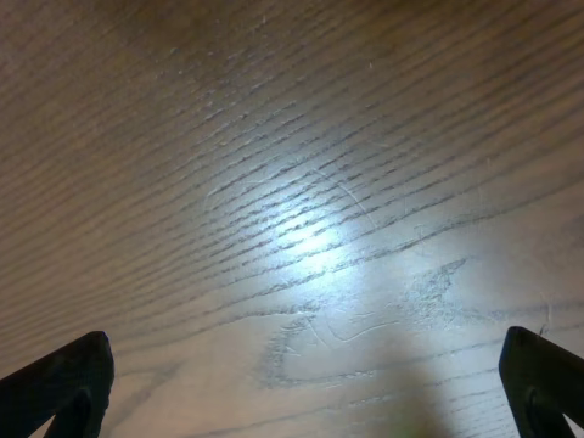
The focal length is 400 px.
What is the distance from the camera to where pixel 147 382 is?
23.0cm

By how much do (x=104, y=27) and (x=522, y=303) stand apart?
21.0 cm

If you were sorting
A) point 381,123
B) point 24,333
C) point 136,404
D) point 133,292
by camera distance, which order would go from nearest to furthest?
point 381,123 → point 133,292 → point 24,333 → point 136,404

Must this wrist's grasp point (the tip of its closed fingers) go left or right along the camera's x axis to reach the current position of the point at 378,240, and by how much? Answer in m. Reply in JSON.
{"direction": "right", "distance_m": 0.036}

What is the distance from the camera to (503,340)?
0.632 ft

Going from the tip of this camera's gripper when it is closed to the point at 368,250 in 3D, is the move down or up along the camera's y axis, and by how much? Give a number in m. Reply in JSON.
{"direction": "up", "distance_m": 0.021}

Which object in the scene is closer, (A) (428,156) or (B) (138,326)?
(A) (428,156)

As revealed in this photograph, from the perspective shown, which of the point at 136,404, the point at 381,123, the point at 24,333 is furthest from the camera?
the point at 136,404

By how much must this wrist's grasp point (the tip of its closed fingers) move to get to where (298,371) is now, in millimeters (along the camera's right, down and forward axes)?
(1, 49, 120)

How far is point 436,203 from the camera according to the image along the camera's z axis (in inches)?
6.38

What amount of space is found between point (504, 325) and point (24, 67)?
0.772 feet

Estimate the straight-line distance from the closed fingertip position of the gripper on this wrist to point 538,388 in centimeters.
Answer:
5.1

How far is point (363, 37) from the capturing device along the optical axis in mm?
135

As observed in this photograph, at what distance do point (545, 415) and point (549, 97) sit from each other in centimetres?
11.0

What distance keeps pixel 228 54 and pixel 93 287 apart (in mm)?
134

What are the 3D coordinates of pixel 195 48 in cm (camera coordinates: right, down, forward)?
(-3.5, -6.2, 14.2)

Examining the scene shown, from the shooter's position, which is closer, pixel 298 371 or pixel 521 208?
pixel 521 208

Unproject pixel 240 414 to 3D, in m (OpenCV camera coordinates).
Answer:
(-0.031, 0.117, 0.237)

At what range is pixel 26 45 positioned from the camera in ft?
0.483

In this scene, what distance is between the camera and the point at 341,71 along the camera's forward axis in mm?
141

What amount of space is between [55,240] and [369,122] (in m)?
0.153

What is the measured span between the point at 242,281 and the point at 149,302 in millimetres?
51

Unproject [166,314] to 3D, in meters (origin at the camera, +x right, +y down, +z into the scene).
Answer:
(-0.064, 0.049, 0.203)

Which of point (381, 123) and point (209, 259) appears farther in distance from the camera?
point (209, 259)

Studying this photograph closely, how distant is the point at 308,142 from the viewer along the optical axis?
0.508 ft

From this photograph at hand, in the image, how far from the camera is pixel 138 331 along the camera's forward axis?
211 mm

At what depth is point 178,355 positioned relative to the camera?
0.713 ft
